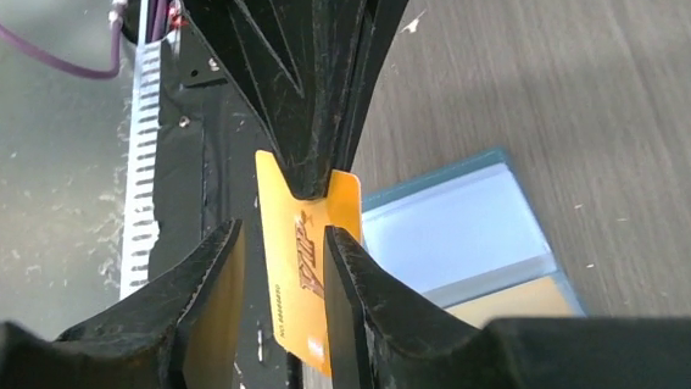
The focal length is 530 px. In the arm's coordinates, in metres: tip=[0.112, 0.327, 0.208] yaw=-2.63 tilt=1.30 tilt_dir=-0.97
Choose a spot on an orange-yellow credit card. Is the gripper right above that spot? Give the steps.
Orange-yellow credit card: pixel (295, 220)
Going straight down, the gripper lands at: (382, 320)
Offset right in the image ≈ -0.006 m
Offset up in the image ≈ 0.015 m
Image right, in the arm's axes = (cos(yaw), sin(yaw)) = (cos(-2.63), sin(-2.63)) = (-0.872, -0.490)
Image up, in the arm's axes = (-sin(yaw), cos(yaw)) = (0.490, -0.872)
Move = offset right × image right + offset up × image up = -0.006 × (-0.872, -0.490) + 0.015 × (0.490, -0.872) = (0.013, -0.010) m
Goal = tip + move = (0.112, 0.327) + (0.013, -0.010) = (0.125, 0.317) m
Length of the move = √(0.013² + (-0.010)²) = 0.016 m
Lined up (within 0.02 m)? 0.016 < 0.02, so yes
